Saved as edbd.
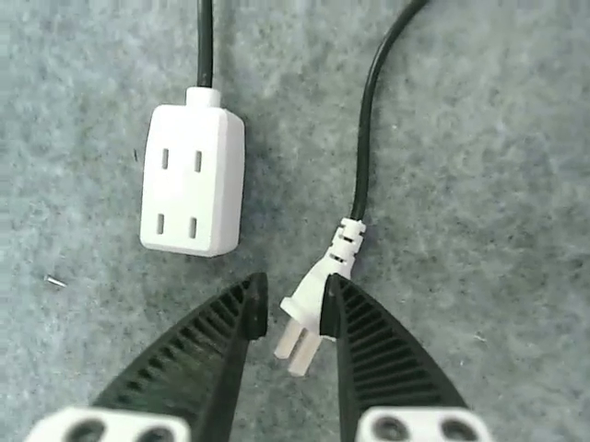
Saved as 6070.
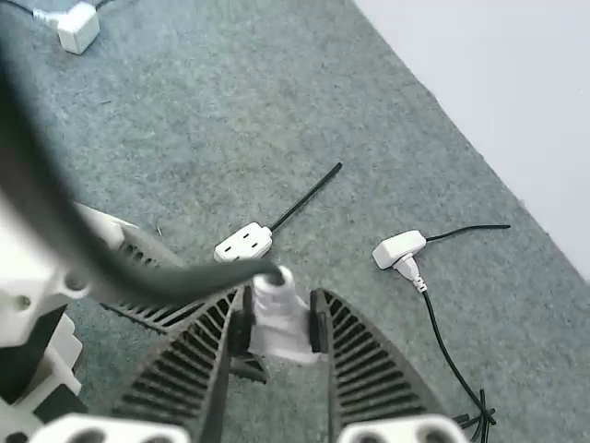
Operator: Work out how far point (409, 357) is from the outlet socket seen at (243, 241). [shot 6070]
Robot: ~18.6 centimetres
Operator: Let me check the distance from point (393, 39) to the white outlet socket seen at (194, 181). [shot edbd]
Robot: Roughly 7.9 centimetres in a straight line.
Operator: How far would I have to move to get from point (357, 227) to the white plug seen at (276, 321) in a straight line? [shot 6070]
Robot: They're about 31.3 centimetres apart.
